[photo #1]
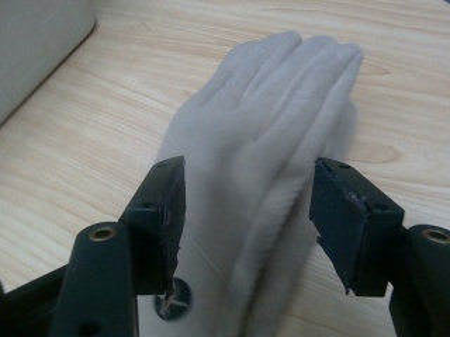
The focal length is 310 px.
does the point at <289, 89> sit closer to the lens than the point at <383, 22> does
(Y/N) Y
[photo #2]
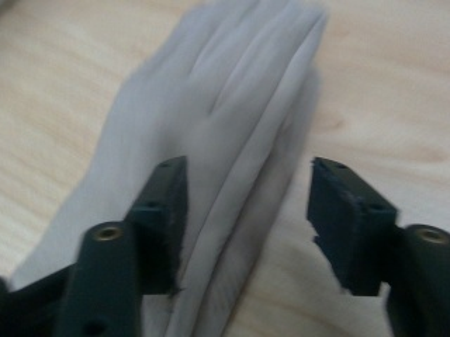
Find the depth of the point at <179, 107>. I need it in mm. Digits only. 166
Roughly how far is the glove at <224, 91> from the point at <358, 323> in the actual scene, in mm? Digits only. 126
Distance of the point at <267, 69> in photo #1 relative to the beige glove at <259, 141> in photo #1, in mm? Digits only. 57
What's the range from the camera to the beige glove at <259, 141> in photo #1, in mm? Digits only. 165
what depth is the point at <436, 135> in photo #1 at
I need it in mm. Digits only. 174
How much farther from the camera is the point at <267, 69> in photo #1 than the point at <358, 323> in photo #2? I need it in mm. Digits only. 72
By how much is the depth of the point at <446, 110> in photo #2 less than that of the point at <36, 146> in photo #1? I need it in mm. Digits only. 47
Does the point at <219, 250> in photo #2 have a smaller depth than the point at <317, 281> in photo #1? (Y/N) Y
